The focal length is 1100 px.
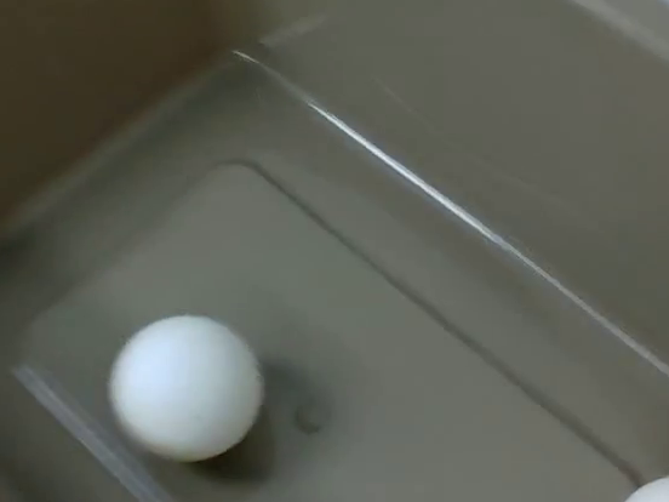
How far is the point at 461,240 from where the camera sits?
0.35 metres

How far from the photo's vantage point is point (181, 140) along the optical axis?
37.5 cm

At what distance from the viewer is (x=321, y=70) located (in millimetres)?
380

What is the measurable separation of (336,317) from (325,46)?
0.322 ft

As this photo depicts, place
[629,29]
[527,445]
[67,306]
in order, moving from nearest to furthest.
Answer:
[629,29] < [527,445] < [67,306]

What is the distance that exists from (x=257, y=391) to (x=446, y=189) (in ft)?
0.33

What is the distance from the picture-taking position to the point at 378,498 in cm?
30.6

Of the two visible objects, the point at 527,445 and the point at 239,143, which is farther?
the point at 239,143

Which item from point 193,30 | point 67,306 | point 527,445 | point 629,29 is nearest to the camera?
point 629,29

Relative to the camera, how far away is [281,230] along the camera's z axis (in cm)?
35.4

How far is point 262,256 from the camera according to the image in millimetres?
349

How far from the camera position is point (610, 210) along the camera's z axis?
0.32 metres

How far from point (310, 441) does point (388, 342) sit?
0.04 meters

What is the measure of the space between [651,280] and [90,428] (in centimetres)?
17.1

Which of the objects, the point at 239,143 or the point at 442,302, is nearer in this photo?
the point at 442,302

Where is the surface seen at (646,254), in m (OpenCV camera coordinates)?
(0.092, 0.001, 0.324)

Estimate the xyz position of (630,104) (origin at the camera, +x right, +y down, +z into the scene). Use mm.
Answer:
(78, -38, 293)

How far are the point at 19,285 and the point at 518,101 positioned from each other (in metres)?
0.16

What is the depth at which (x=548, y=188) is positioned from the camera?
33.6cm

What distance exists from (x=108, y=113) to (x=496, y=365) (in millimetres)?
153

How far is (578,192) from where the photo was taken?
32.8 cm

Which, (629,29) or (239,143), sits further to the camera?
(239,143)

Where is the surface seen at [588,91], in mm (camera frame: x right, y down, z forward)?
(69, -43, 301)
